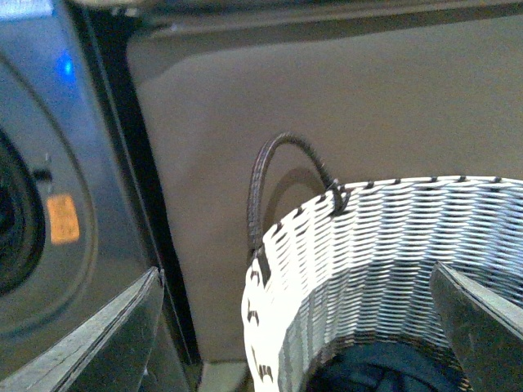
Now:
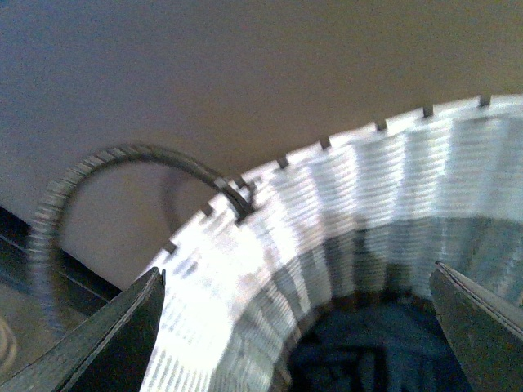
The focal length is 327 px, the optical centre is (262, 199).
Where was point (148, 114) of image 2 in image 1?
[298, 126]
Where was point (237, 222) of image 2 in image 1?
[332, 215]
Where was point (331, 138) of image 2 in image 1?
[400, 176]
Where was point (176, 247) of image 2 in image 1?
[302, 210]
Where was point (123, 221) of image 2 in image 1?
[232, 205]
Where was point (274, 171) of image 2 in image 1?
[363, 189]
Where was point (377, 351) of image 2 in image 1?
[397, 378]
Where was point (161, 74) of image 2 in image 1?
[320, 104]
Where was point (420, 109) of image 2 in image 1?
[458, 176]
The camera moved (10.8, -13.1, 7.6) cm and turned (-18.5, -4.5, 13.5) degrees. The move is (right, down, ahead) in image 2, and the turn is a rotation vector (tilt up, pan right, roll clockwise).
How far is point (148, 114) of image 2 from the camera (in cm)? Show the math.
Same point in image 1: (298, 126)
Lens distortion: small
With the camera's turn undone = (298, 126) rotated by (18.5, 4.5, -13.5) degrees = (297, -10)
Shift in x = 297 − 148 = 149 px
Pixels from centre = 297 − 262 = 35 px
Depth = (focal length × move right − pixels from centre × move ahead) ÷ shift = (327 × 10.8 − 35 × 7.6) ÷ 149 = (3531.6 − 266) ÷ 149 = 3265.6 ÷ 149 = 21.9 cm
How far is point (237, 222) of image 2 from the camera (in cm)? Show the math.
Same point in image 1: (332, 215)
Lens distortion: small
With the camera's turn undone = (332, 215) rotated by (18.5, 4.5, -13.5) degrees = (352, 86)
Shift in y = 86 − 222 = -136 px
Pixels from centre = 86 − 199 = -113 px
Depth = (focal length × move down − pixels from centre × move ahead) ÷ shift = (327 × (-13.1) − (-113) × 7.6) ÷ (-136) = (-4283.7 − (-858.8)) ÷ (-136) = -3424.9 ÷ (-136) = 25.2 cm
